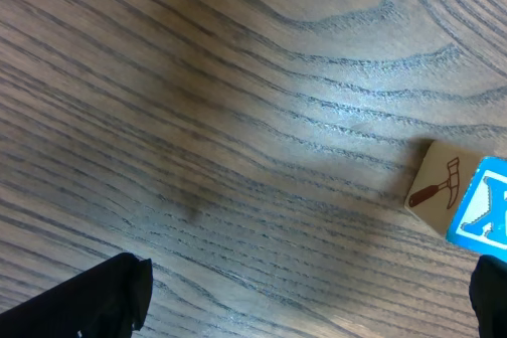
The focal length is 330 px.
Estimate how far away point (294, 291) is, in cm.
13.8
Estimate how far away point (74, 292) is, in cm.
7.4
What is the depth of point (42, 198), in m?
0.117
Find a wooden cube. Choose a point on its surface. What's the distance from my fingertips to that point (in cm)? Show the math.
Where the fingertips would meet: at (295, 273), depth ≈ 9.5 cm
Wooden cube: at (480, 198), depth ≈ 10.5 cm
Forward = object depth − fingertip depth = 10.5 − 9.5 = 1.0 cm
Right of the fingertips ≈ 6.0 cm
Down from the fingertips ≈ -2.1 cm
Straight-line distance = √(forward² + right² + down²) = √(1.0² + 6.0² + (-2.1)²) = 6.4 cm
